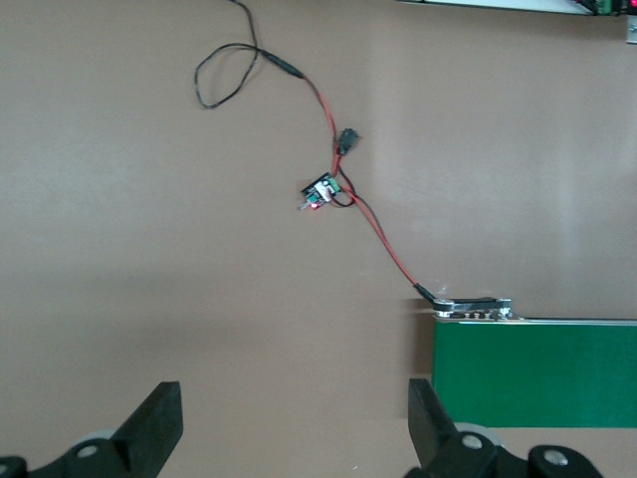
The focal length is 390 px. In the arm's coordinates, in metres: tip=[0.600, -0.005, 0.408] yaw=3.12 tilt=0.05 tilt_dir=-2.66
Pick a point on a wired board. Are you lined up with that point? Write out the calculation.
Wired board: pixel (320, 192)
Where the gripper would land: (303, 267)
Gap right in the image ≈ 0.029 m
Gap up in the image ≈ 0.111 m
Image right, in the arm's axes = (cos(yaw), sin(yaw)) = (cos(3.12), sin(3.12)) = (-1.000, 0.022)
Image up, in the arm's axes = (-sin(yaw), cos(yaw)) = (-0.022, -1.000)
Move = gap right * image right + gap up * image up = 0.029 * (-1.000, 0.022) + 0.111 * (-0.022, -1.000) = (-0.031, -0.110) m
Goal = tip + move = (0.600, -0.005) + (-0.031, -0.110) = (0.569, -0.115) m
Length of the move = sqrt((-0.031)^2 + (-0.110)^2) = 0.114 m
Lined up (within 0.02 m)? 0.114 >= 0.02, so no
